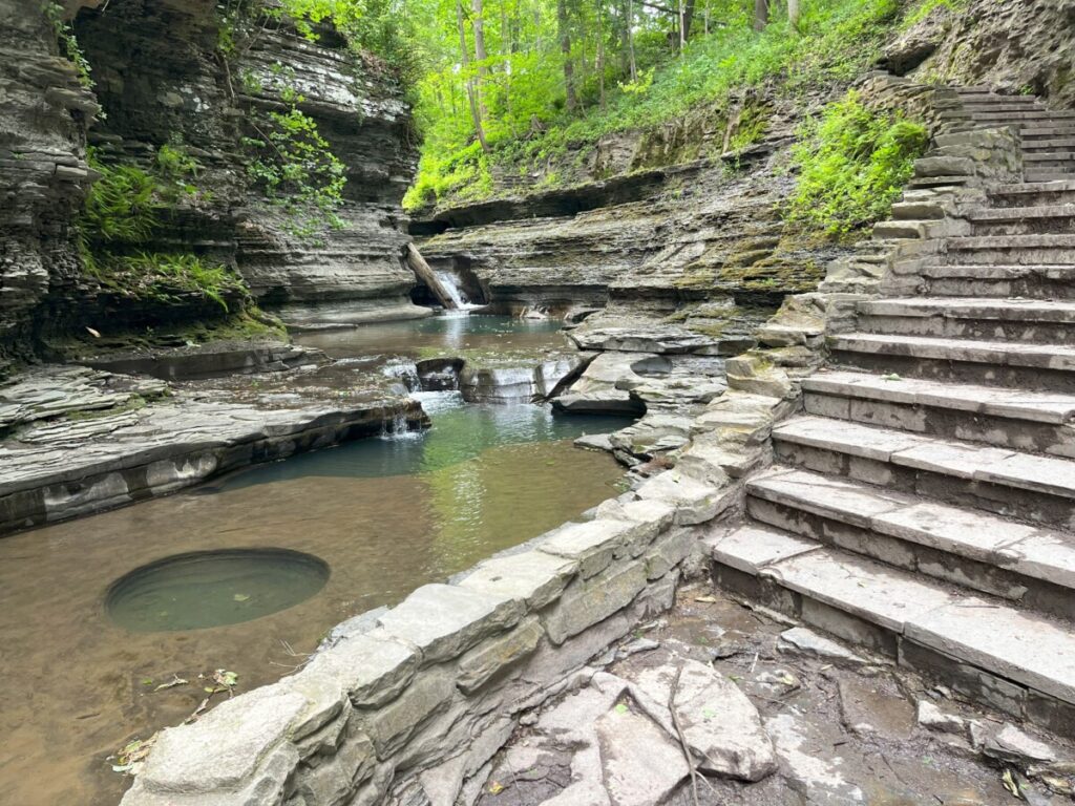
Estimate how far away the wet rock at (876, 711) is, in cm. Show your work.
Endpoints: (838, 700), (916, 721)
True size ≈ 31.8 cm
Size in the image = sqrt((916 - 838)^2 + (721 - 700)^2) = 81 px
Focal length ≈ 630 px
Distance from the camera = focal length * true size / size in the image = 630 * 31.8 / 81 = 247.3 cm
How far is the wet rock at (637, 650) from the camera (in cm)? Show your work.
Endpoints: (619, 656), (660, 643)
True size ≈ 20.3 cm
Size in the image = sqrt((660 - 619)^2 + (656 - 643)^2) = 43 px
Distance from the camera = focal length * true size / size in the image = 630 * 20.3 / 43 = 297.4 cm
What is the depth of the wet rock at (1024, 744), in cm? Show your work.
Endpoints: (983, 745), (1056, 756)
True size ≈ 25.5 cm
Size in the image = sqrt((1056 - 983)^2 + (756 - 745)^2) = 74 px
Distance from the camera = focal length * true size / size in the image = 630 * 25.5 / 74 = 217.1 cm
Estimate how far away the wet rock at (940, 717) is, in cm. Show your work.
Endpoints: (917, 708), (964, 732)
True size ≈ 19.9 cm
Size in the image = sqrt((964 - 917)^2 + (732 - 708)^2) = 53 px
Distance from the camera = focal length * true size / size in the image = 630 * 19.9 / 53 = 236.5 cm
